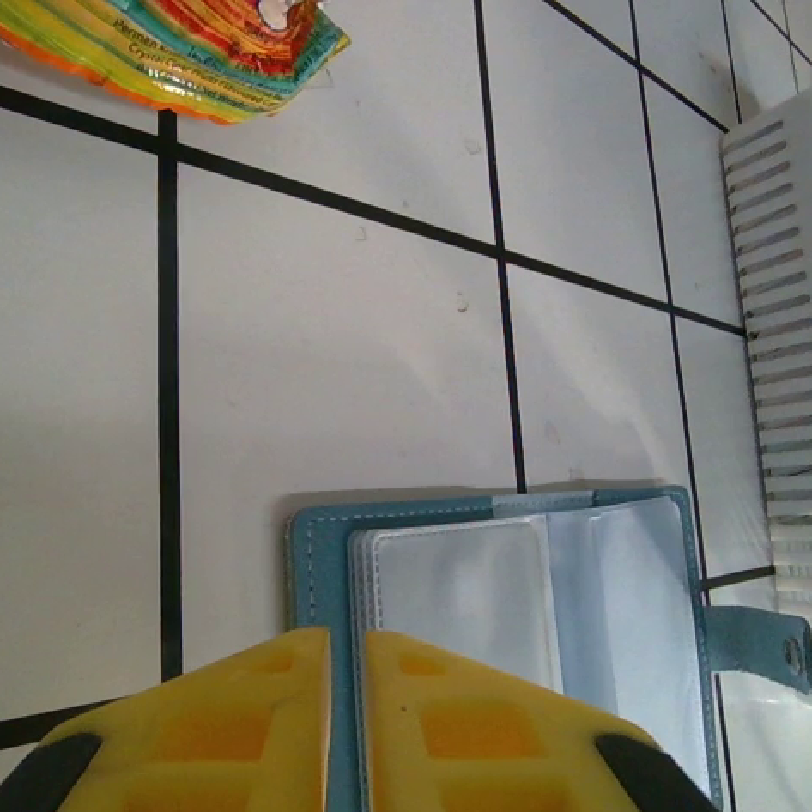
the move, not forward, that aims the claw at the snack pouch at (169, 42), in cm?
2.6 centimeters to the left, 7.8 centimeters up

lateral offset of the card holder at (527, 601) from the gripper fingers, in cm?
4.4 centimeters to the right

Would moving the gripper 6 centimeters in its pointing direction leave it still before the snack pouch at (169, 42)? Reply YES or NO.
NO

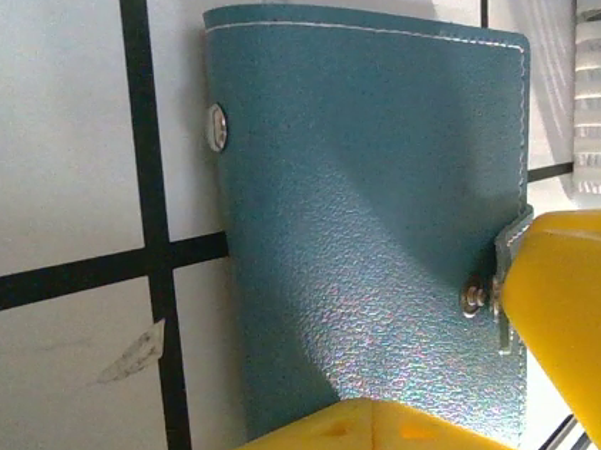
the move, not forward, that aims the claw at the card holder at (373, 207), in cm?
0.1 centimeters to the right, 3.5 centimeters up

